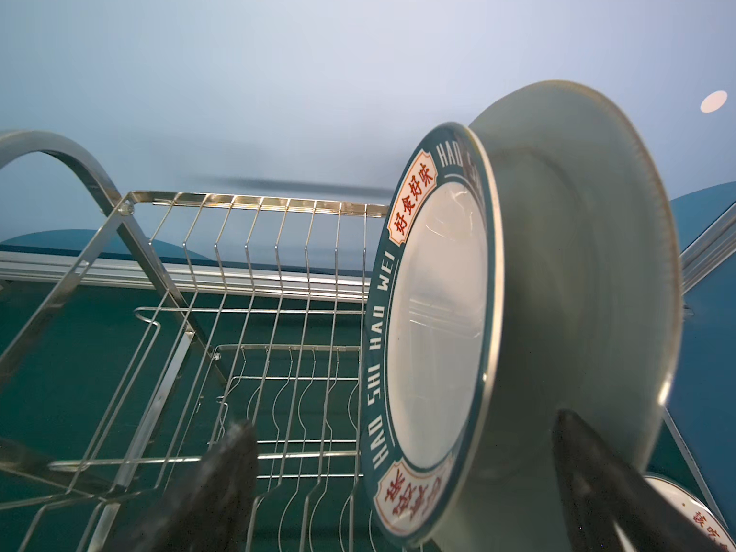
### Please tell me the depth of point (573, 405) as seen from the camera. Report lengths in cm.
Approximately 10.7 centimeters.

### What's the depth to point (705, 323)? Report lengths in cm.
Approximately 49.3 centimeters.

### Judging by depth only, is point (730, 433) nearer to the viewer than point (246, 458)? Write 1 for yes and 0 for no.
0

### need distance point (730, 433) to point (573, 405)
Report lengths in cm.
Approximately 59.2 centimeters.

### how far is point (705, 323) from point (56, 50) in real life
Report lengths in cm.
Approximately 94.0 centimeters.

